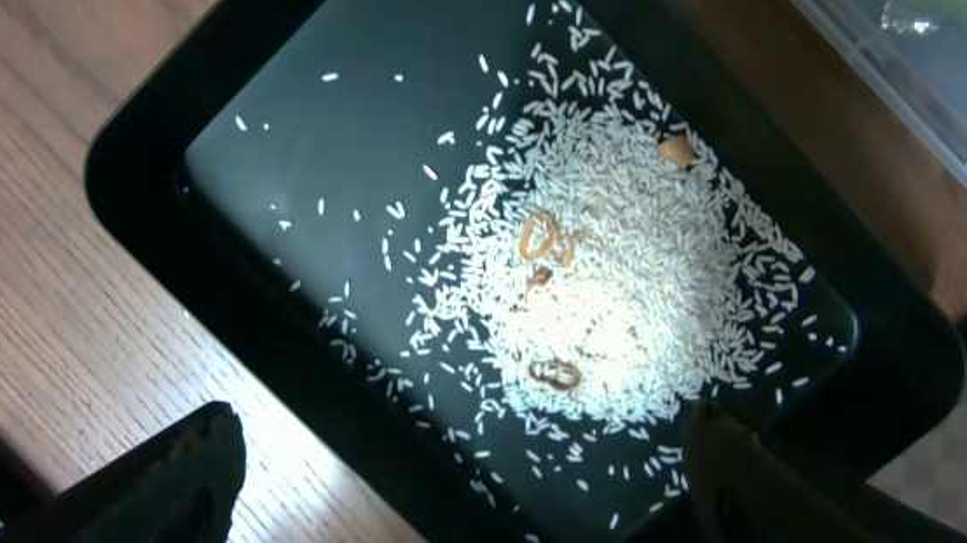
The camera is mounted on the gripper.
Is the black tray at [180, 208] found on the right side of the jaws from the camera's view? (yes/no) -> No.
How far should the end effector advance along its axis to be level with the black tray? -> The black tray is 13.8 cm ahead.
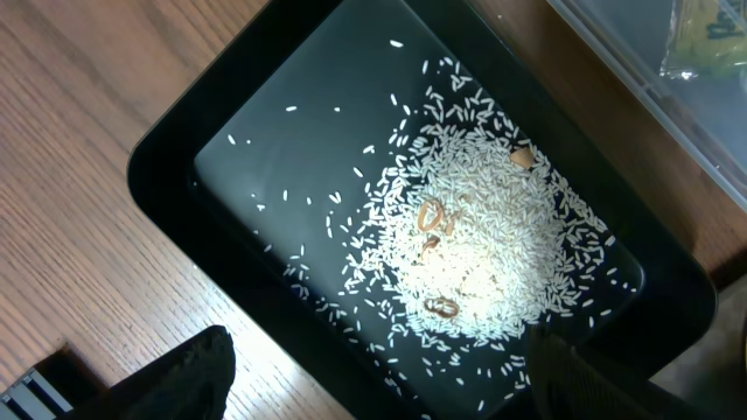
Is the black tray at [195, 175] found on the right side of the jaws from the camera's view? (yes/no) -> No.
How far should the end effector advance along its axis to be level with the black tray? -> The black tray is 14.4 cm ahead.
